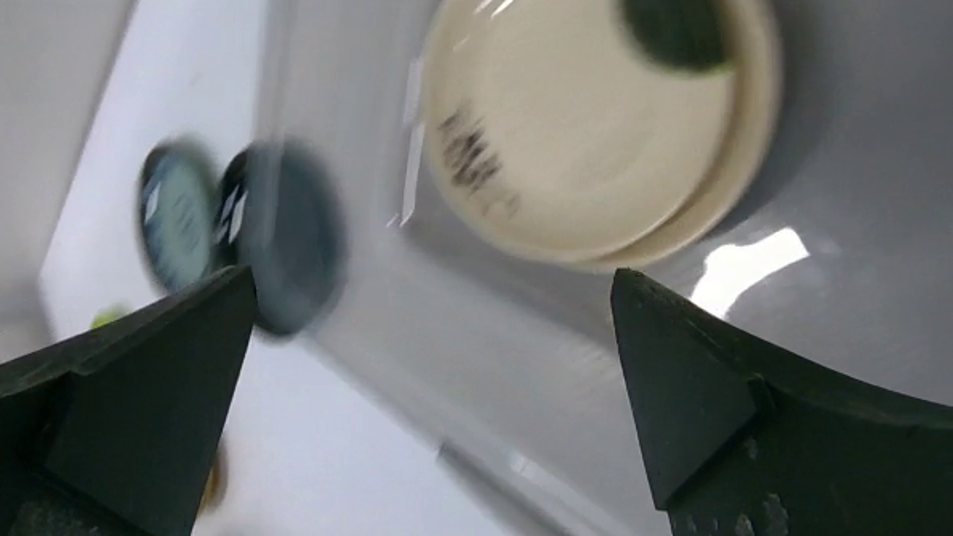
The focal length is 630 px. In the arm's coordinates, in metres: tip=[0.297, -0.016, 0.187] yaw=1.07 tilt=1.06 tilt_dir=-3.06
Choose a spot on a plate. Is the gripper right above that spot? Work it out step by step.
Plate: pixel (580, 74)
Where the gripper would land: (681, 238)
Error right in the picture ≈ -0.040 m
Error up in the picture ≈ 0.066 m
Picture right, in the arm's axes = (cos(yaw), sin(yaw)) = (cos(1.07), sin(1.07)) = (0.480, 0.877)
Picture up, in the arm's axes = (-sin(yaw), cos(yaw)) = (-0.877, 0.480)
Move = error right · picture right + error up · picture up = -0.040 · (0.480, 0.877) + 0.066 · (-0.877, 0.480) = (-0.077, -0.003) m
Goal = tip + move = (0.297, -0.016) + (-0.077, -0.003) = (0.220, -0.019) m
Length of the move = √((-0.077)² + (-0.003)²) = 0.077 m
Lined up (within 0.02 m)? 0.077 ≥ 0.02, so no
